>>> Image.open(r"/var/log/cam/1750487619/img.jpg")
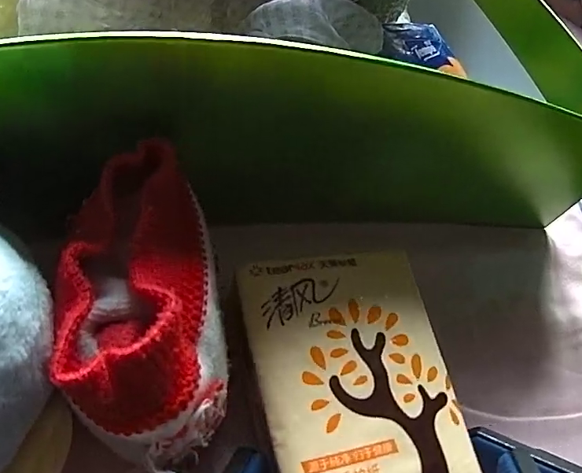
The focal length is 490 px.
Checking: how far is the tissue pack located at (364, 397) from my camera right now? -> Around 11.1 centimeters.
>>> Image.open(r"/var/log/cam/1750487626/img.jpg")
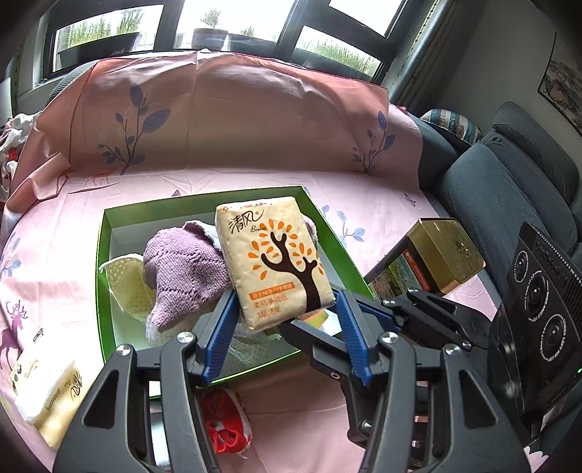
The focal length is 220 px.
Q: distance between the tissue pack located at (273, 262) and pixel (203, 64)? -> Around 44.8 centimeters.
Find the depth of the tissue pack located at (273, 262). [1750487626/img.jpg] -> Around 11.5 centimeters.
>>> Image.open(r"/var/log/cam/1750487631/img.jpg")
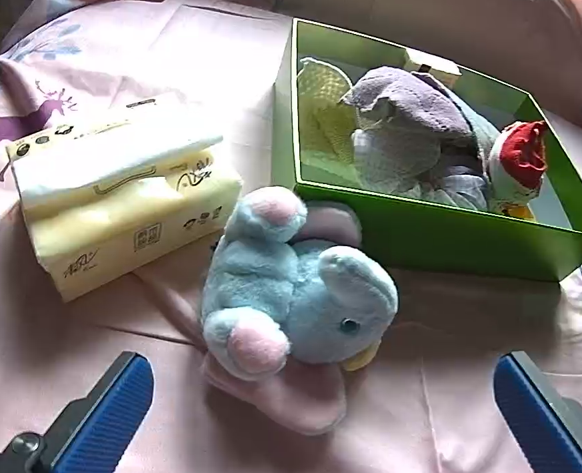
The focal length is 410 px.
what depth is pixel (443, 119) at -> Around 27.2 centimeters.
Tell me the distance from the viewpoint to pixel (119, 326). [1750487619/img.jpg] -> Around 8.9 centimeters.
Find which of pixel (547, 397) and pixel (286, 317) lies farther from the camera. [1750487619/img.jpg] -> Pixel (547, 397).
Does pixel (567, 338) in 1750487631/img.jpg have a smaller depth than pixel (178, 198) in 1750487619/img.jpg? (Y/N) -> N.
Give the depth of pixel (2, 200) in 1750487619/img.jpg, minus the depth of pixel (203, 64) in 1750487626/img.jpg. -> -20.5 centimeters.
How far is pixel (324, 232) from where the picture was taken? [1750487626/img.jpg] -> Around 29.1 centimeters.
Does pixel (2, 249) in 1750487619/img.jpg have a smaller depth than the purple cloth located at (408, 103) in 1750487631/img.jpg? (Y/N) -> Y.
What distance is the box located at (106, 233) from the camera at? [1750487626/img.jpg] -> Around 18.5 centimeters.
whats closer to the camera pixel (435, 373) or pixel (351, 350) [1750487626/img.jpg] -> Pixel (435, 373).
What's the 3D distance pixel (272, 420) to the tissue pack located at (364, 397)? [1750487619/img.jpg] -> Around 2.3 centimeters.
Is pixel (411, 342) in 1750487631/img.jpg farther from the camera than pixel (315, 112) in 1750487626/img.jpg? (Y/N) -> N.
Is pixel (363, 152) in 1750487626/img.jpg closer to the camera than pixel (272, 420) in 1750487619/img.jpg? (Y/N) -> N.
